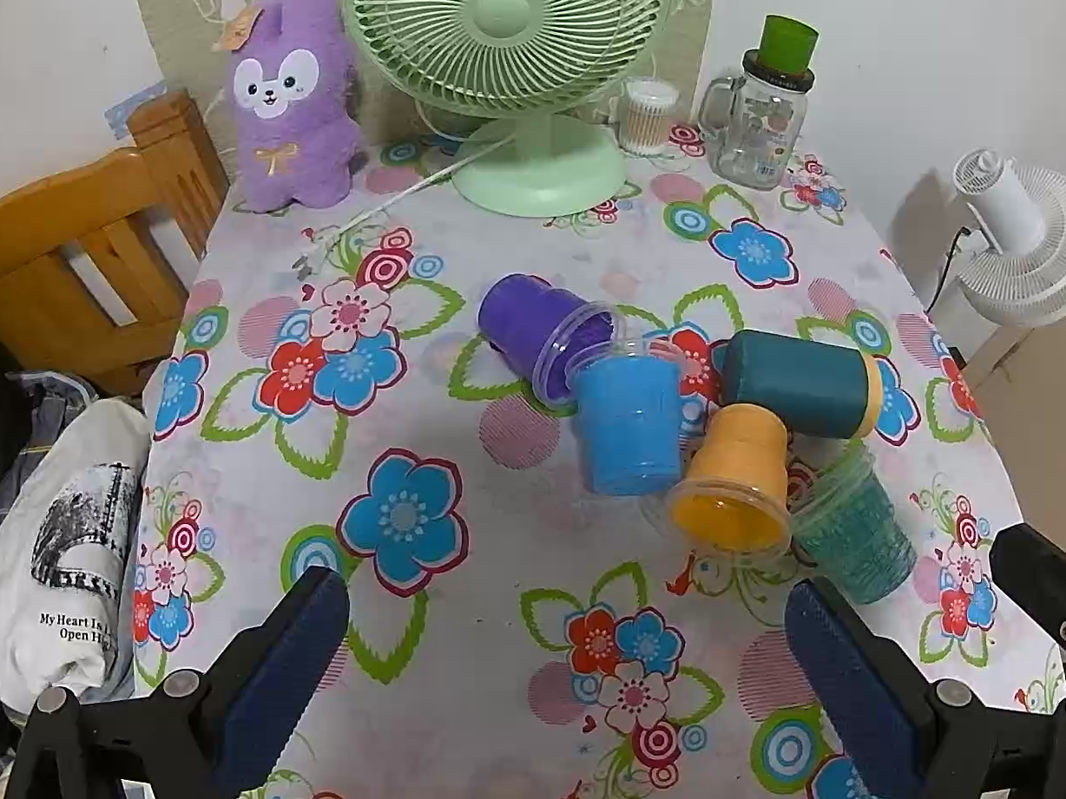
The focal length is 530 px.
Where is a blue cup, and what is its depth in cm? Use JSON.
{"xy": [623, 383], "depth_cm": 30.7}
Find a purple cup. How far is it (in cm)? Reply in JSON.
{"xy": [531, 321], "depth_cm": 33.0}
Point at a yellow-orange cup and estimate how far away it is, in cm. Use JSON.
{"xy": [733, 474], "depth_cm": 27.1}
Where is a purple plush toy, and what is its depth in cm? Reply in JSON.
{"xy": [299, 140], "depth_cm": 40.1}
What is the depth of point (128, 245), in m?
0.484
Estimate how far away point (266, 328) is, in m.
0.393
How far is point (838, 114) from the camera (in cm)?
57.3
